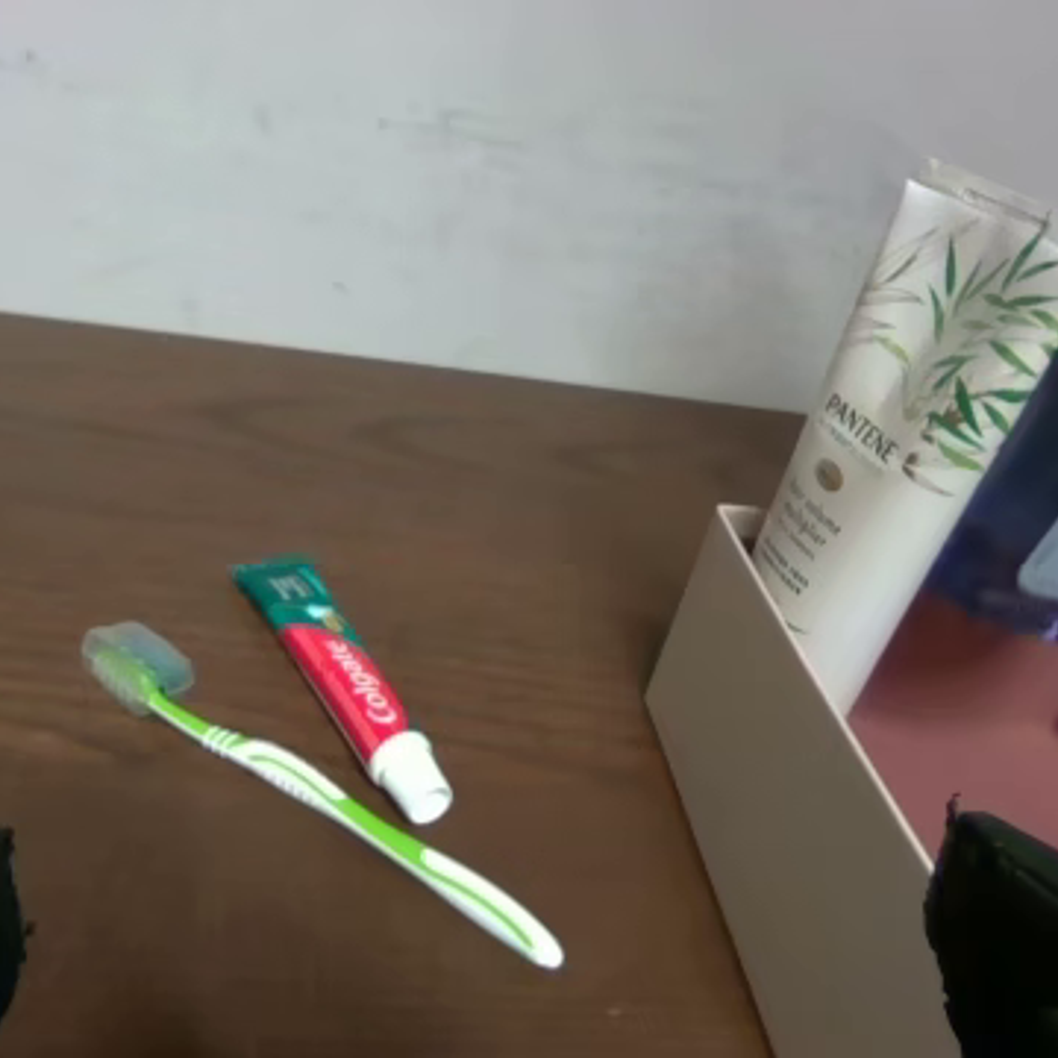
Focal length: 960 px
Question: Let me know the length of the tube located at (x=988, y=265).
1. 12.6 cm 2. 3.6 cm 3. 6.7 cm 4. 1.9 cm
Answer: 1

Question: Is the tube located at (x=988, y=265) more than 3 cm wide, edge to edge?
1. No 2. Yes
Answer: 2

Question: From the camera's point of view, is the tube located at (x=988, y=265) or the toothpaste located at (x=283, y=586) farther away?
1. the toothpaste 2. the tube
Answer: 1

